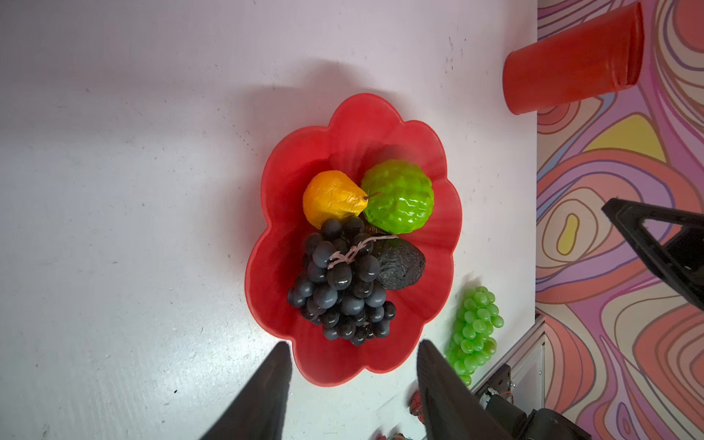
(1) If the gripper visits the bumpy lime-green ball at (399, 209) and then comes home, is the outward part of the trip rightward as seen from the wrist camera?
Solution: yes
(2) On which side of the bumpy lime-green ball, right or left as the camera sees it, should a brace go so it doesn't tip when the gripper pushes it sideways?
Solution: right
